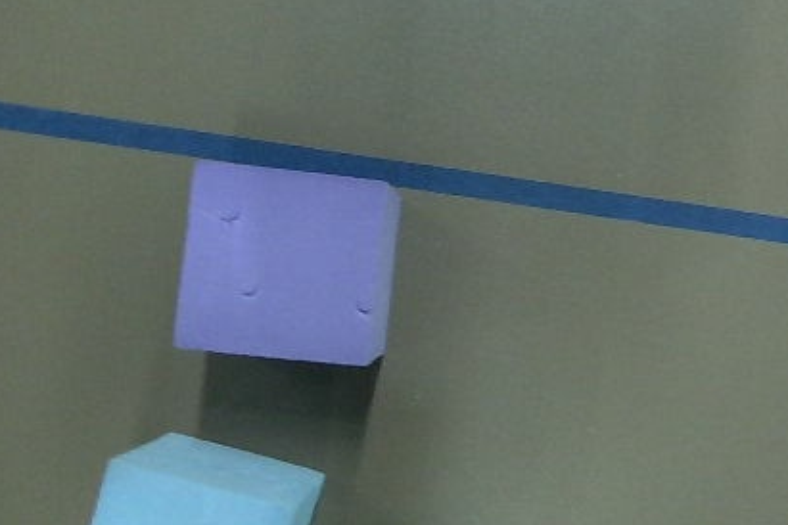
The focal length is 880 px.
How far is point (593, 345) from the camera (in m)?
0.345
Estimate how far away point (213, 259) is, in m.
0.279
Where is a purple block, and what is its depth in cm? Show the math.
Pixel: (290, 250)
Endpoints: (277, 357), (299, 172)
Apparent size = sqrt((299 - 277)**2 + (357 - 172)**2) = 186 px
True size ~ 5.9 cm
Distance = focal length * true size / apparent size = 880 * 5.9 / 186 = 27.9 cm
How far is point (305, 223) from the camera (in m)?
0.280
